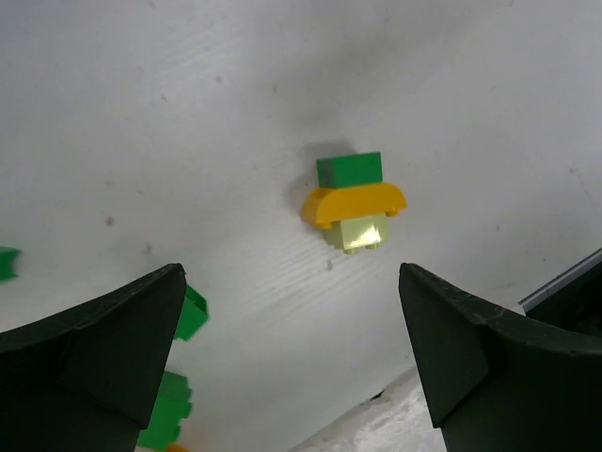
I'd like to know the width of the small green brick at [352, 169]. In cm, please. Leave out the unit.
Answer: 1.8
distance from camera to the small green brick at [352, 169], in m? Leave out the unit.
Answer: 0.222
